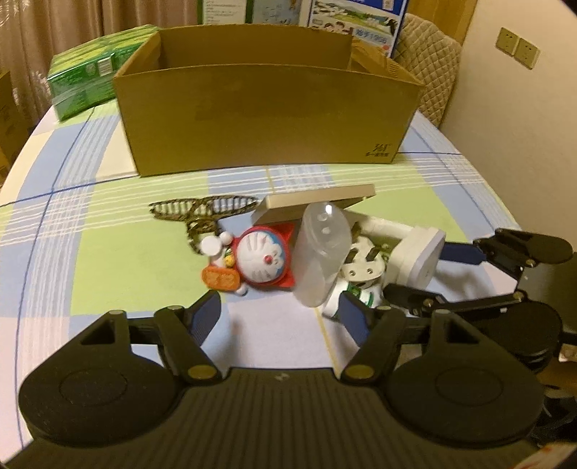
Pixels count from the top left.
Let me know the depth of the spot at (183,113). That's 230mm.
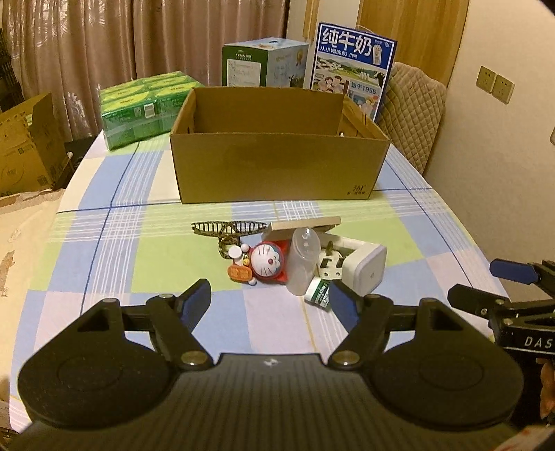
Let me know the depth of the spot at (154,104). That's 497mm.
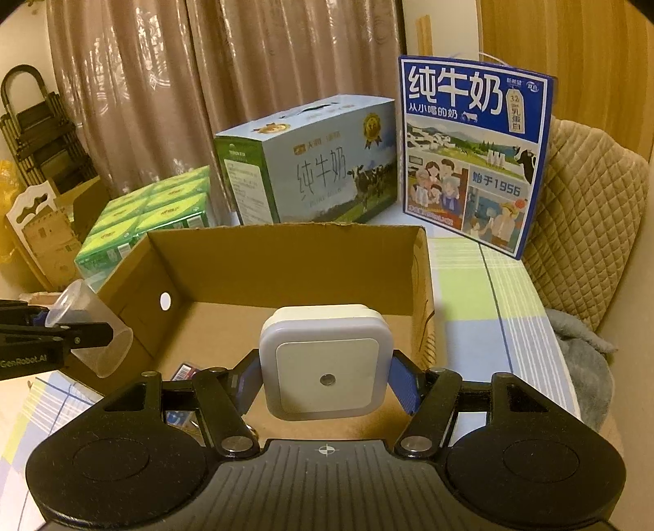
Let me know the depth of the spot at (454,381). That's 86mm.
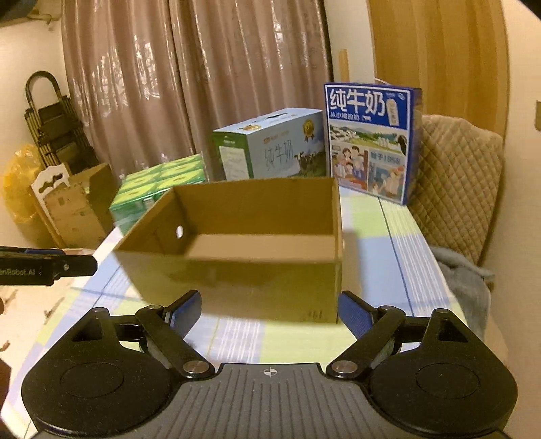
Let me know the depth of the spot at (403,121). That's 440mm.
